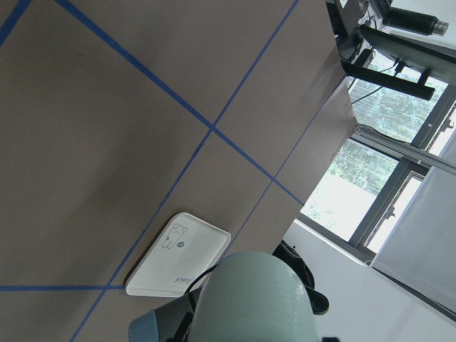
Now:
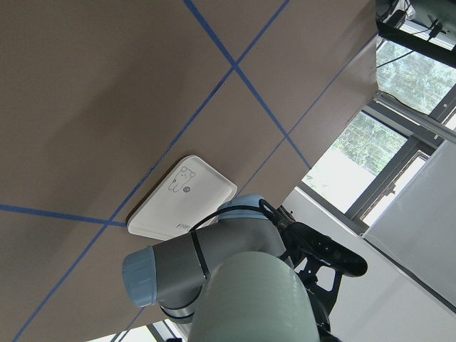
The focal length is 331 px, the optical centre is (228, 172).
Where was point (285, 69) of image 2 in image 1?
[261, 122]
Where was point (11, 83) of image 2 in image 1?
[5, 178]
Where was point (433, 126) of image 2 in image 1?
[416, 153]
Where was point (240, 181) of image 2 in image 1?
[233, 228]
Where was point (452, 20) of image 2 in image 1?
[411, 58]
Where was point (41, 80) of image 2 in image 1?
[33, 172]
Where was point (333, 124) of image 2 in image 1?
[319, 161]
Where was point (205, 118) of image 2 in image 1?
[190, 177]
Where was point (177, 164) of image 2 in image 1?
[168, 223]
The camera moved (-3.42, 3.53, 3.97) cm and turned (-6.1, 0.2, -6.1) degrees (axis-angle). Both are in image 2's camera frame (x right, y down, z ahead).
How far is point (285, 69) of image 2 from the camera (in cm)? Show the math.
Match in image 1: (261, 122)
Lens distortion: small
With the camera's turn undone = (261, 122) rotated by (6.1, -0.2, 6.1) degrees = (268, 89)
Parallax in y = 89 - 69 = 20 px
Pixels from centre = 89 - 172 = -83 px
Depth = (focal length * move down - pixels from centre * move ahead) / parallax = (331 * 3.53 - (-83) * 3.97) / 20 = (1168.43 - (-329.51)) / 20 = 1497.94 / 20 = 74.9 cm
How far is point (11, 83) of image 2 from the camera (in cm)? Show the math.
Match in image 1: (5, 178)
Lens distortion: small
With the camera's turn undone = (5, 178) rotated by (6.1, -0.2, 6.1) degrees = (4, 119)
Parallax in y = 119 - 83 = 36 px
Pixels from centre = 119 - 172 = -53 px
Depth = (focal length * move down - pixels from centre * move ahead) / parallax = (331 * 3.53 - (-53) * 3.97) / 36 = (1168.43 - (-210.41)) / 36 = 1378.84 / 36 = 38.3 cm
